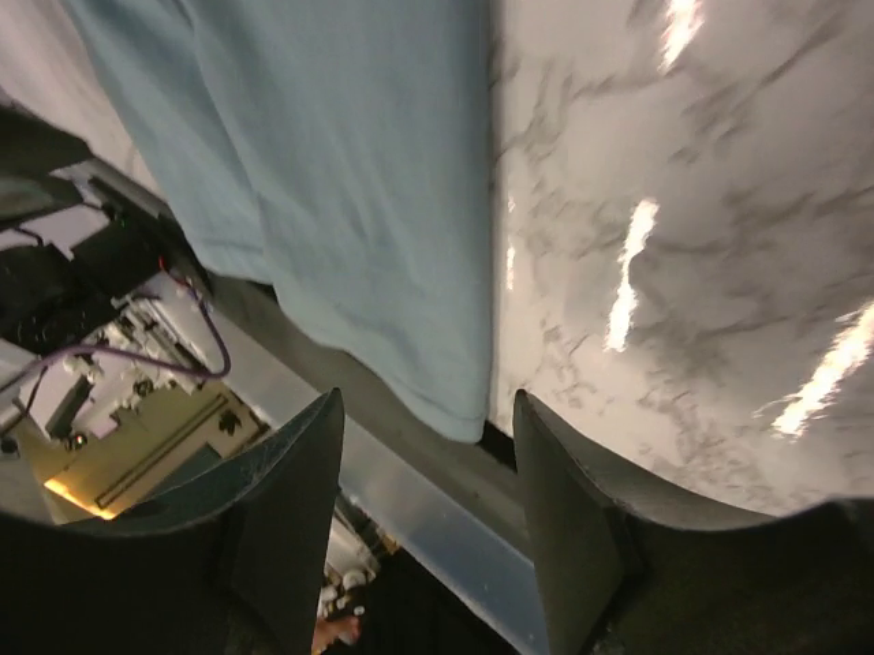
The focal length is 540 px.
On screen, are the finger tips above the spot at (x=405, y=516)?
yes

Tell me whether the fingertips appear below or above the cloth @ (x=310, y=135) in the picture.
below

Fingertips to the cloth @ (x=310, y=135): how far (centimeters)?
10.5

